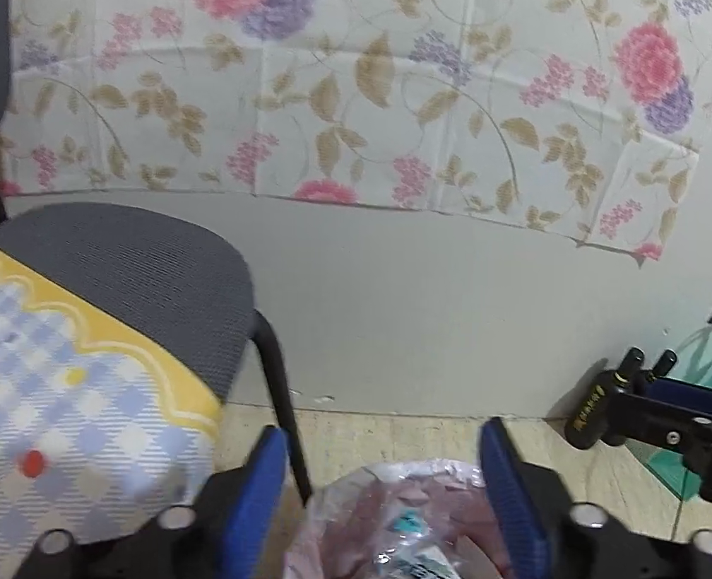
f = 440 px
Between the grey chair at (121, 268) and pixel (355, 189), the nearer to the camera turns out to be the grey chair at (121, 268).
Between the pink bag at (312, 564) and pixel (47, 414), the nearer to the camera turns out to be pixel (47, 414).
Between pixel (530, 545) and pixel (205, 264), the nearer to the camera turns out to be pixel (530, 545).
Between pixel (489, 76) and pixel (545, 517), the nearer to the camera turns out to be pixel (545, 517).
